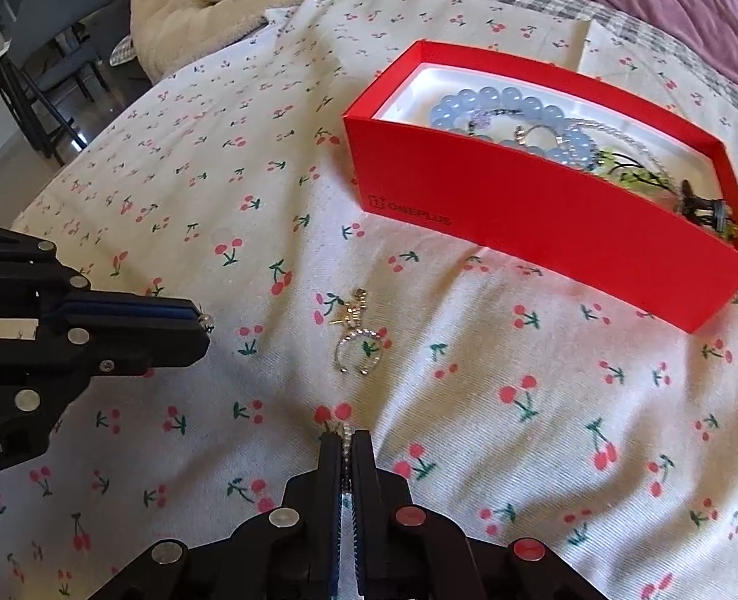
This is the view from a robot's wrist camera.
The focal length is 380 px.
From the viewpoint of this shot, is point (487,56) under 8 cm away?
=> No
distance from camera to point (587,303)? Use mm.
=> Roughly 142 mm
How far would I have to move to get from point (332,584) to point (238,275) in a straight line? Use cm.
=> Roughly 13.8 cm
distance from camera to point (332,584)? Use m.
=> Roughly 0.060 m
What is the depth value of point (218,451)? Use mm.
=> Roughly 127 mm
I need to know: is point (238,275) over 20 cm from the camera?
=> No
